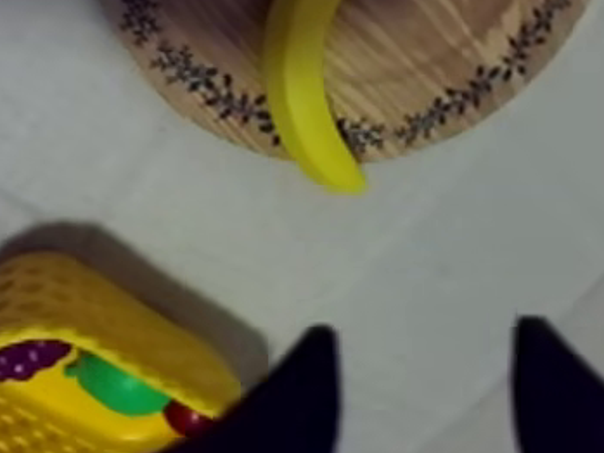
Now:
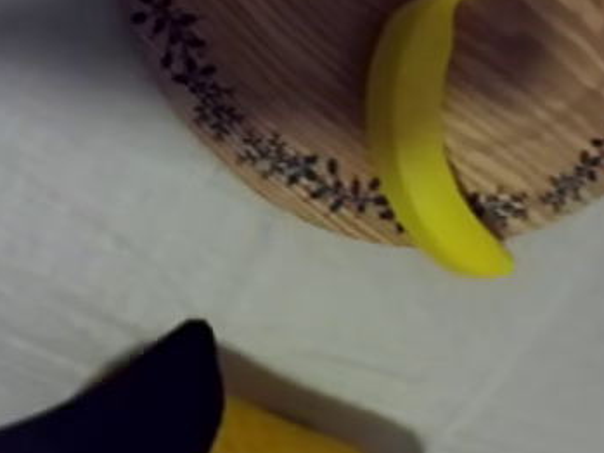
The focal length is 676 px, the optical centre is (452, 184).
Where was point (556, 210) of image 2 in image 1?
[408, 144]
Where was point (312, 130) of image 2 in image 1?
[216, 48]
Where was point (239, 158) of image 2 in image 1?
[152, 63]
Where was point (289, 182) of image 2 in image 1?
[190, 89]
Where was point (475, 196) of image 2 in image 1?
[341, 122]
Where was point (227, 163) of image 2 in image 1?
[141, 66]
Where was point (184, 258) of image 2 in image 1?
[87, 149]
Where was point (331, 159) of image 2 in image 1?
[227, 74]
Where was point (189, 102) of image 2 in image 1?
[119, 9]
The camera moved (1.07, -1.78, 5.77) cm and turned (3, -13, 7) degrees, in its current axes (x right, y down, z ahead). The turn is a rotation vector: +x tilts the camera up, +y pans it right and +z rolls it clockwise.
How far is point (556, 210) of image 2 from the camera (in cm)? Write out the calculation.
Same point in image 1: (408, 144)
Lens distortion: small
Without the rotation = (408, 144) rotated by (-3, 13, -7) degrees = (560, 176)
Shift in y = 176 - 210 = -34 px
Pixels from centre = 176 - 184 = -8 px
Depth = (focal length * move down - pixels from centre * move ahead) / shift = (676 * (-1.78) - (-8) * 5.77) / (-34) = (-1203.28 - (-46.16)) / (-34) = -1157.12 / (-34) = 34.0 cm
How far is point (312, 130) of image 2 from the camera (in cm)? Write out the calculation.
Same point in image 1: (216, 48)
Lens distortion: too large to triangulate
Depth ~ 29.4 cm
